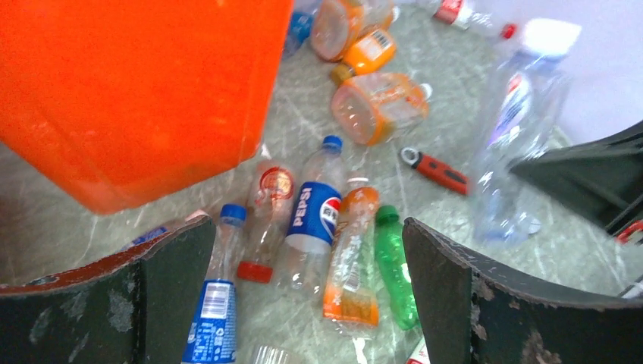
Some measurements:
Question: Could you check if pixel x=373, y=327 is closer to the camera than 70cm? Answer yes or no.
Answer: yes

